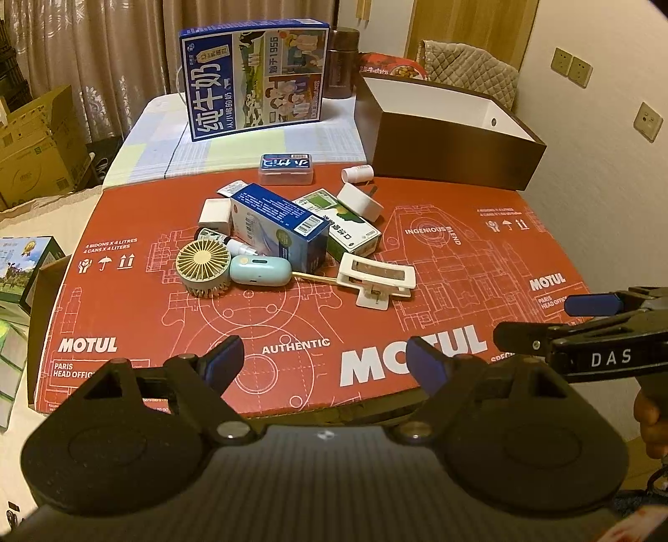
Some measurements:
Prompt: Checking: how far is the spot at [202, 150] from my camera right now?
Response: 20.7 in or so.

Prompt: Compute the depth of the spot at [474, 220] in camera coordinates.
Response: About 18.0 in from the camera.

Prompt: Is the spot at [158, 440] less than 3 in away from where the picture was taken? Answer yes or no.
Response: Yes.

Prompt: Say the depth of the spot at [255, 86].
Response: About 20.1 in from the camera.

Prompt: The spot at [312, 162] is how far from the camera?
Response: 20.6 in or so.

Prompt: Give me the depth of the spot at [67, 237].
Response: The spot at [67, 237] sits about 27.4 in away.

